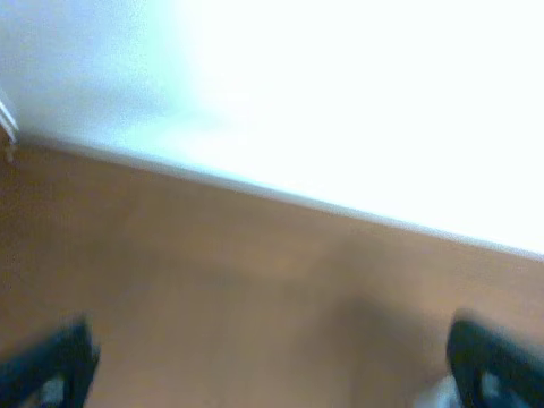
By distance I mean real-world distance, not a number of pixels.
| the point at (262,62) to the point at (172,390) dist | 0.40 m |
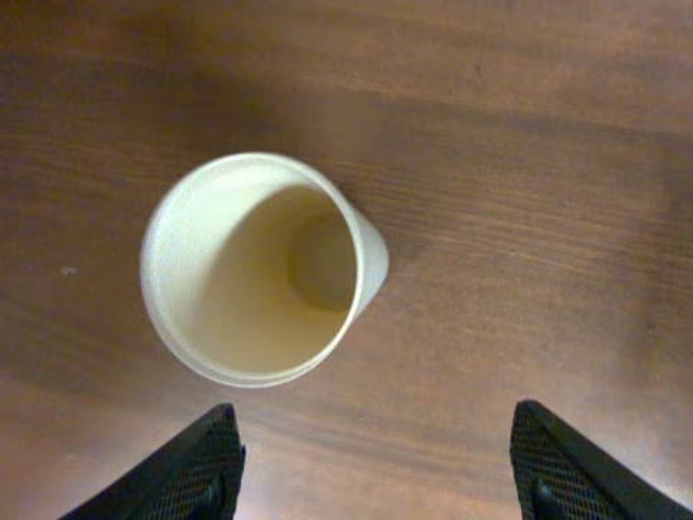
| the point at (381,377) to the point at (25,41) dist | 0.41 m |
